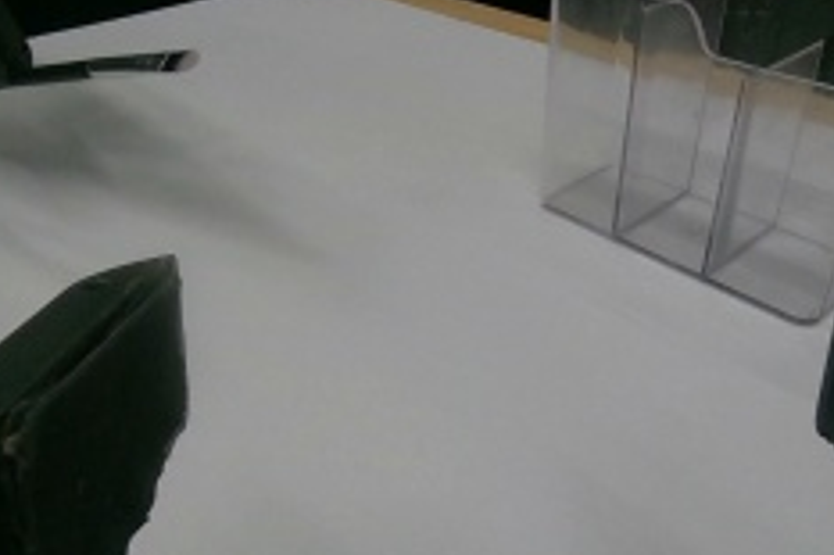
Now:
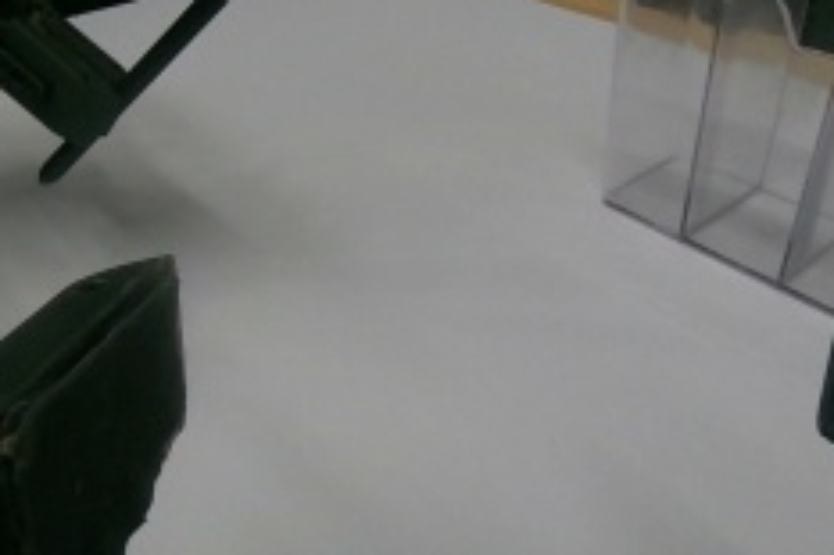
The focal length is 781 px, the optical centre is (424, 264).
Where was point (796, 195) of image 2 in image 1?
[714, 195]
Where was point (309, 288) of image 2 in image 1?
[259, 288]
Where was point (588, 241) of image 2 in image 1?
[527, 243]
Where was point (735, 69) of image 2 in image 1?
[657, 82]
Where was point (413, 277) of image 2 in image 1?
[360, 277]
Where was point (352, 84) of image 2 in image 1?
[305, 101]
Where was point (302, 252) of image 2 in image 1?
[253, 255]
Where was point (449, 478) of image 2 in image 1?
[390, 457]
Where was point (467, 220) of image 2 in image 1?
[412, 225]
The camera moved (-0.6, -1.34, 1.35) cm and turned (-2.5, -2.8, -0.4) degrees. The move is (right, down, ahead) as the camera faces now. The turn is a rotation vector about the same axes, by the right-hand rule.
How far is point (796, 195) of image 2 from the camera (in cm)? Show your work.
Match in image 1: (714, 195)
Lens distortion: small
Without the rotation = (714, 195) rotated by (2.5, 2.8, 0.4) degrees = (760, 161)
Disparity in x = 760 - 796 = -36 px
Pixels from centre = 760 - 424 = 336 px
Depth = (focal length * move right - pixels from centre * move ahead) / disparity = (781 * (-0.6) - 336 * 1.35) / (-36) = (-468.6 - 453.6) / (-36) = -922.2 / (-36) = 25.6 cm
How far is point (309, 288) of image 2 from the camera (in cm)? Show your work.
Match in image 1: (259, 288)
Lens distortion: small
Without the rotation = (259, 288) rotated by (2.5, 2.8, 0.4) degrees = (299, 253)
Disparity in y = 253 - 288 = -35 px
Pixels from centre = 253 - 264 = -11 px
Depth = (focal length * move down - pixels from centre * move ahead) / disparity = (781 * (-1.34) - (-11) * 1.35) / (-35) = (-1046.54 - (-14.85)) / (-35) = -1031.69 / (-35) = 29.5 cm
